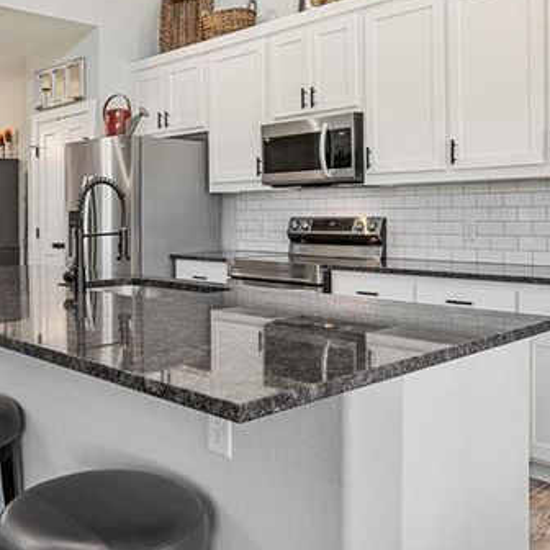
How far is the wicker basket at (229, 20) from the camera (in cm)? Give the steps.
Endpoints: (200, 27), (257, 12)
Physical span ≈ 40.3 cm
Apparent span = √((257 − 200)² + (27 − 12)²) = 59 px
Focal length ≈ 690 px
Distance from the camera = focal length × physical span ÷ apparent span = 690 × 40.3 ÷ 59 = 471.3 cm
